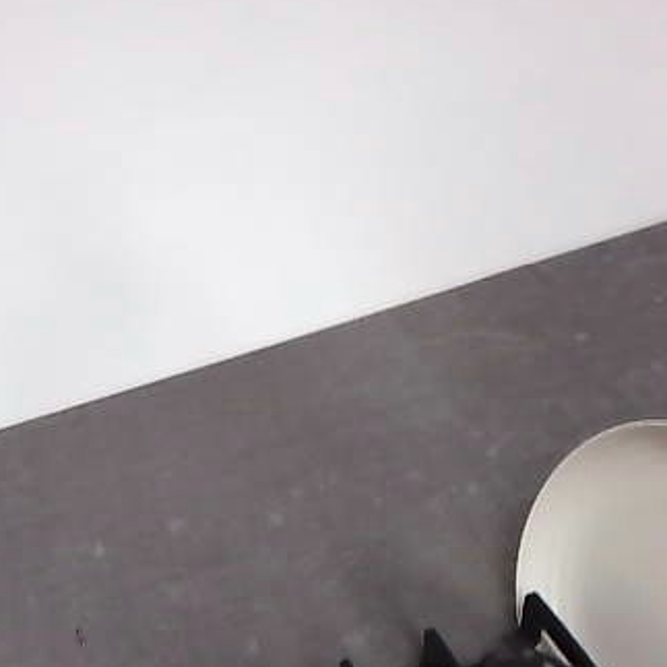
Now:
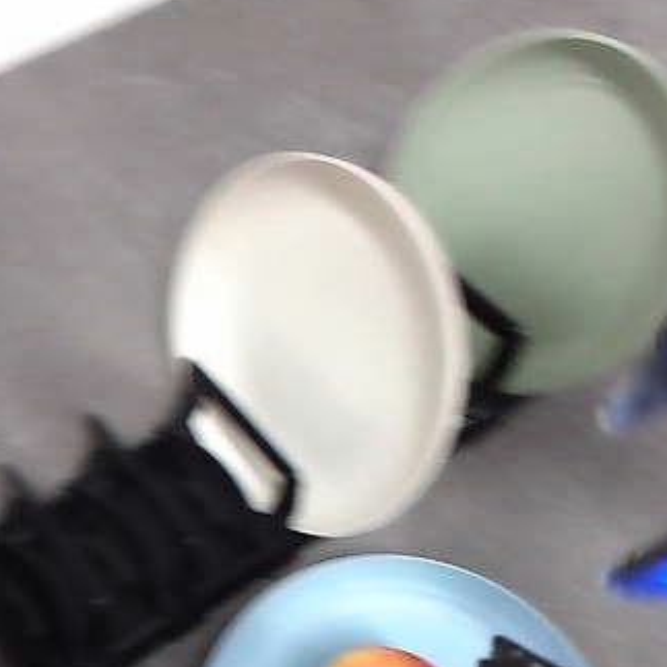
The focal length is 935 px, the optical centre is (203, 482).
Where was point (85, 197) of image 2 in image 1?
[436, 431]
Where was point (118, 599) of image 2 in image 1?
out of view
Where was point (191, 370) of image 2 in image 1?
[533, 605]
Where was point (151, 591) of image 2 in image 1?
out of view
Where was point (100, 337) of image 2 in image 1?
[437, 559]
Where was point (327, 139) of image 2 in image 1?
out of view
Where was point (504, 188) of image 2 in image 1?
out of view
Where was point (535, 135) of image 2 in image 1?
out of view
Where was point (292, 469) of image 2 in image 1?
out of view
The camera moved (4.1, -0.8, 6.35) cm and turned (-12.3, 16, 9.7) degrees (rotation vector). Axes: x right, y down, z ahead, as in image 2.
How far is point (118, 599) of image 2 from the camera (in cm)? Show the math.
Same point in image 1: out of view, so can't triangulate
Estimated depth ≈ 52.3 cm
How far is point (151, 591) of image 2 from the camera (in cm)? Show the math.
Same point in image 1: out of view, so can't triangulate
Estimated depth ≈ 52.0 cm
